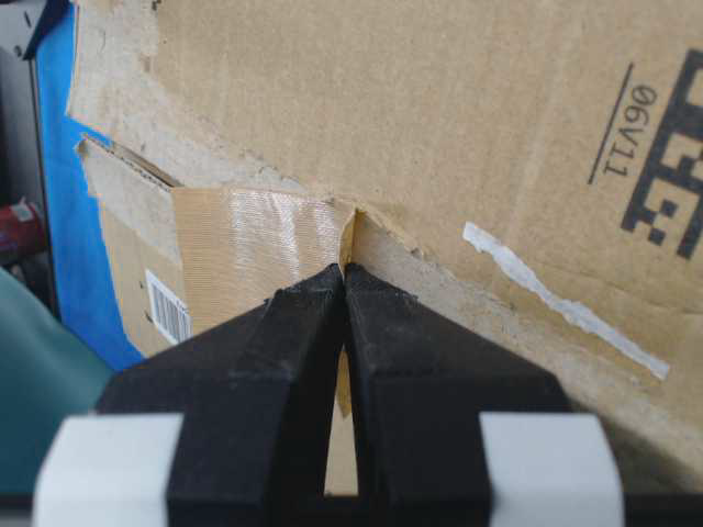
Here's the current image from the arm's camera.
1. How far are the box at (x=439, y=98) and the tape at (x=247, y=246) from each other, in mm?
They're about 75 mm apart.
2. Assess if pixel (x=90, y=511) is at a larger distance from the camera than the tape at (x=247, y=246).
no
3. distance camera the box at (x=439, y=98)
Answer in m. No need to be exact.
I'd say 0.13 m.
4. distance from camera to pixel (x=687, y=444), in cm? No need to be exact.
Around 11 cm.
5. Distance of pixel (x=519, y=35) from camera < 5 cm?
no
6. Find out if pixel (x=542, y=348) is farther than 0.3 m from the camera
no
